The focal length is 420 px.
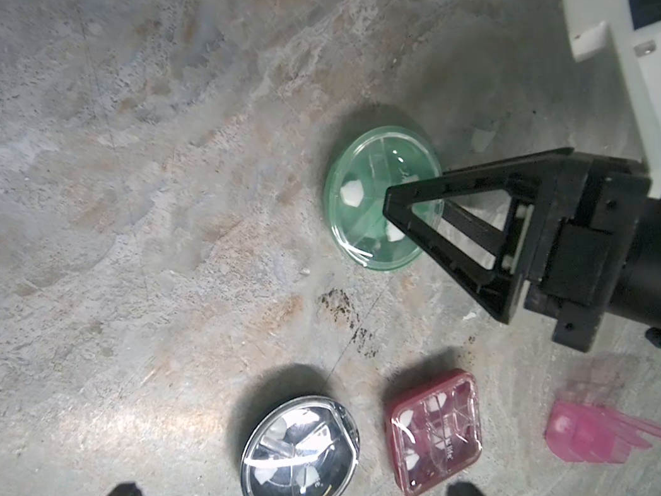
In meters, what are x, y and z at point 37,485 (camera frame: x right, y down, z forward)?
(-0.146, 0.111, 0.196)

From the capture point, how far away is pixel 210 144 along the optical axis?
214mm

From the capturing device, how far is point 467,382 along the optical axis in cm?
29.6

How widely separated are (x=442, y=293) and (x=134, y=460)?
0.695 feet

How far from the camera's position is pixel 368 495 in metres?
0.299

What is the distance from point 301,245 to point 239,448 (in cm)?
11.8

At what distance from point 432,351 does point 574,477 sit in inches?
8.55

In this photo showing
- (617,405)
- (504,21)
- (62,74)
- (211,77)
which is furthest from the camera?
(617,405)

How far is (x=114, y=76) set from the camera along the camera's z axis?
190 mm

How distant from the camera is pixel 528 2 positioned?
0.945 ft

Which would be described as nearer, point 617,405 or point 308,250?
point 308,250

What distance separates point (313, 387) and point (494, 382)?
0.151 m

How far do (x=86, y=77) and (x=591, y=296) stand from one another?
0.754 ft

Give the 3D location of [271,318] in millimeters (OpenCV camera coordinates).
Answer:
(-35, 39, 245)

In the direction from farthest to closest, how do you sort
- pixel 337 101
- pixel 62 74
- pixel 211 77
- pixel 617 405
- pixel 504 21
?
pixel 617 405
pixel 504 21
pixel 337 101
pixel 211 77
pixel 62 74

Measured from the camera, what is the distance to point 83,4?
181 millimetres

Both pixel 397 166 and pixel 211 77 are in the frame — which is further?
pixel 397 166

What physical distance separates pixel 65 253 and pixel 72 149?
0.046 meters

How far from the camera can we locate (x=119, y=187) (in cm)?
19.9

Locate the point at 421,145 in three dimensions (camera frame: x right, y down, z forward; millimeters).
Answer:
(52, -56, 257)

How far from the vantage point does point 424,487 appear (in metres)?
0.296

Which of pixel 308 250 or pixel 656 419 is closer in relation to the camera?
pixel 308 250

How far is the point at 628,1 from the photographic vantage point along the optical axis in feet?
0.568
